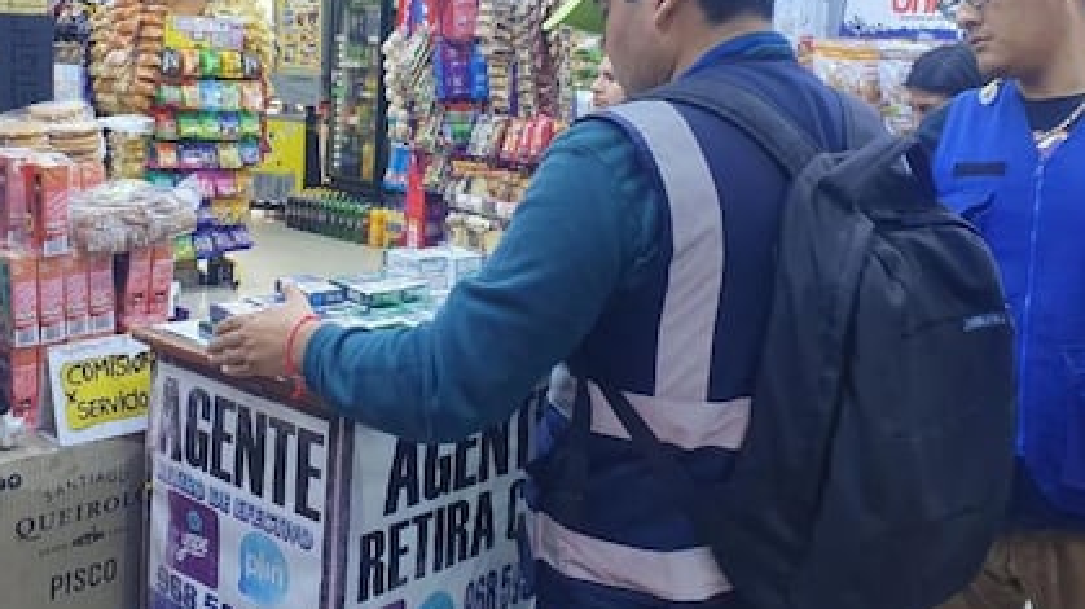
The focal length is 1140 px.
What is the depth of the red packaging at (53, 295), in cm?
218.6
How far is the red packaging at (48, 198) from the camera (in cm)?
219.1
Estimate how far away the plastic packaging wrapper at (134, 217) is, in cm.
230.5
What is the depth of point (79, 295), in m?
2.232
